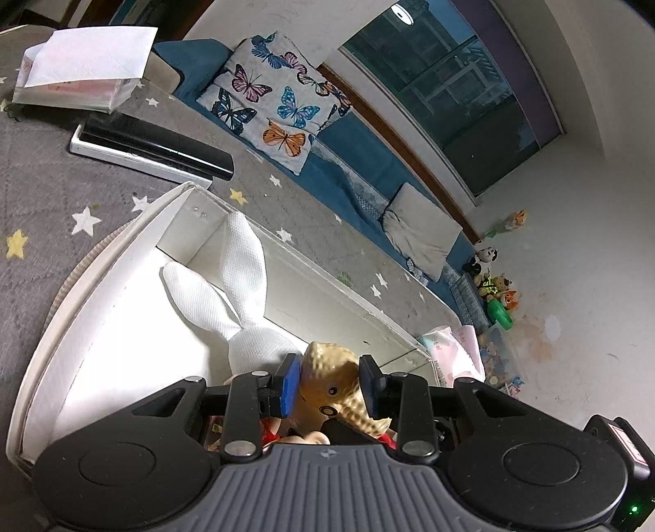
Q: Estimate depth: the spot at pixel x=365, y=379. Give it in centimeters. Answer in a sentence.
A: From where the picture was taken, the spot at pixel x=365, y=379 is about 12.7cm away.
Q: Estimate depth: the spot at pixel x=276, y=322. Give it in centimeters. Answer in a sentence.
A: From where the picture was taken, the spot at pixel x=276, y=322 is about 26.0cm away.
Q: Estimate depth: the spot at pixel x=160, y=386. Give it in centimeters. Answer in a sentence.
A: From where the picture was taken, the spot at pixel x=160, y=386 is about 15.8cm away.
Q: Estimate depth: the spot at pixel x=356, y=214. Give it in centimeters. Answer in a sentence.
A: From where the picture was taken, the spot at pixel x=356, y=214 is about 170.5cm away.
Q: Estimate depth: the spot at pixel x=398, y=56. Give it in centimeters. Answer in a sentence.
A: From where the picture was taken, the spot at pixel x=398, y=56 is about 189.7cm away.
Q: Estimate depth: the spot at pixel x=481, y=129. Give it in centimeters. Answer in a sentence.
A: From where the picture was taken, the spot at pixel x=481, y=129 is about 236.1cm away.
